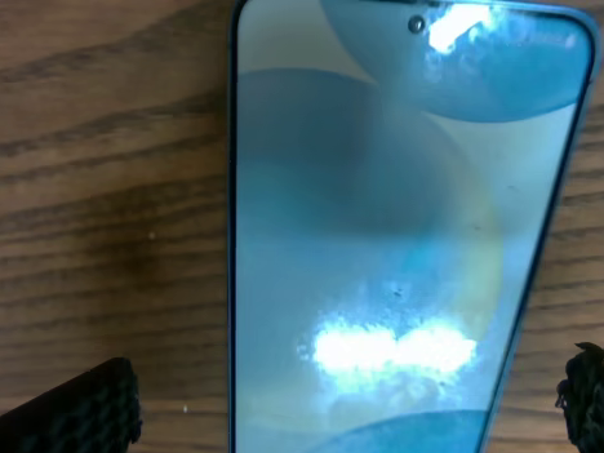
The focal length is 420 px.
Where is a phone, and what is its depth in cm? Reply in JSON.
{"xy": [408, 102], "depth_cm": 8.8}
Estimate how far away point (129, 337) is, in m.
0.122
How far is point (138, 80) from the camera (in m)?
0.096
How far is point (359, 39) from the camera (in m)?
0.084
